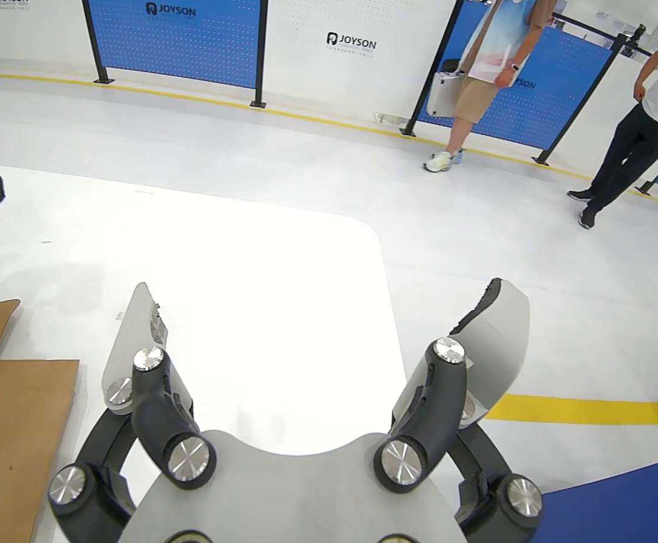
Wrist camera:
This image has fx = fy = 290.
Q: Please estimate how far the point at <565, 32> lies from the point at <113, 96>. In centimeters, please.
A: 376.8 centimeters
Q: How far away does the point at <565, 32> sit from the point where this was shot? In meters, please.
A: 2.260 meters
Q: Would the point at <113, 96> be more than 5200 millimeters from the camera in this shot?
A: no
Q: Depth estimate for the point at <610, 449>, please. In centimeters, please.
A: 106.6 centimeters
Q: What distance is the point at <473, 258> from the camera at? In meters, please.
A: 1.665 meters
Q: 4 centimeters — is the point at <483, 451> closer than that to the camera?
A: no
